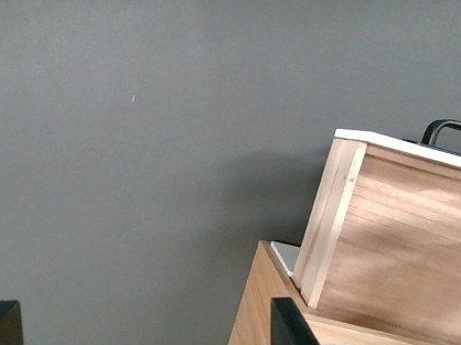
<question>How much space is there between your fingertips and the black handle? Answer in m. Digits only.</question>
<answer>0.368</answer>
